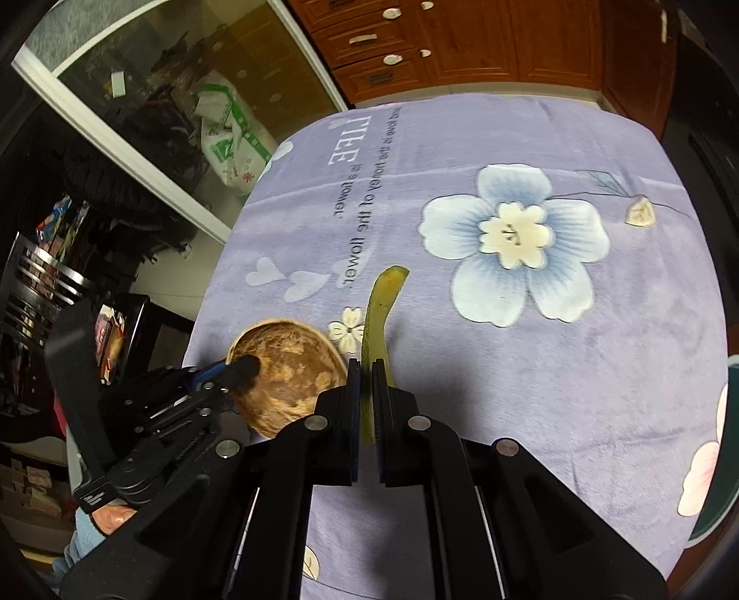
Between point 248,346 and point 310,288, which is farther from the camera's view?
point 310,288

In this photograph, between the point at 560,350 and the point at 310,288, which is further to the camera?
the point at 310,288

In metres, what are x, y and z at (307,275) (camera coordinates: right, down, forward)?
(-0.058, -0.022, 0.277)

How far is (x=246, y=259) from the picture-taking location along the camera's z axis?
328mm

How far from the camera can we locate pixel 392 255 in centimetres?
24.9

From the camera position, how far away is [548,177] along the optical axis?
0.214 meters

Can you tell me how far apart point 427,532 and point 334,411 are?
0.505 ft

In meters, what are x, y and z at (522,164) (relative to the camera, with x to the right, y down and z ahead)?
(0.158, -0.134, 0.231)

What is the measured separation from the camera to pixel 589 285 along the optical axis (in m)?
0.170

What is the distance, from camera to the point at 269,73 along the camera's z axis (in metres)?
0.996

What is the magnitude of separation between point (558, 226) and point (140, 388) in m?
0.365

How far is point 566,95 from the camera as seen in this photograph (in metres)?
0.799

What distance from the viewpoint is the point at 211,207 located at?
1.478 m

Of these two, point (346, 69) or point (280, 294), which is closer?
point (280, 294)

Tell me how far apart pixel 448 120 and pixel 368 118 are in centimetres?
12.2

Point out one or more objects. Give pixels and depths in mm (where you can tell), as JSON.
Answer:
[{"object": "purple flowered cloth", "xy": [554, 393], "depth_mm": 156}, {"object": "green fruit-peel strip", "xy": [381, 305]}]

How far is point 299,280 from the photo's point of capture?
0.914 ft

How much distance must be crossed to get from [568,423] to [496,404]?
0.057 metres
